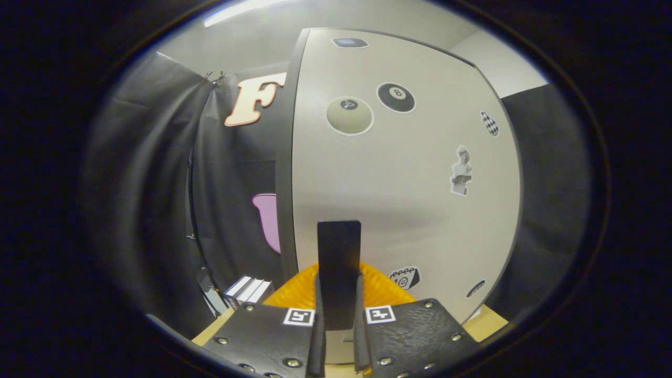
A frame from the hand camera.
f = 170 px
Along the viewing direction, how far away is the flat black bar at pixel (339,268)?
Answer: 11.3 cm
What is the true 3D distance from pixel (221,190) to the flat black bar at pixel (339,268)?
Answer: 62.4 cm
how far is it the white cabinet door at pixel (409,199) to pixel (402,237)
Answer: 4.6 cm
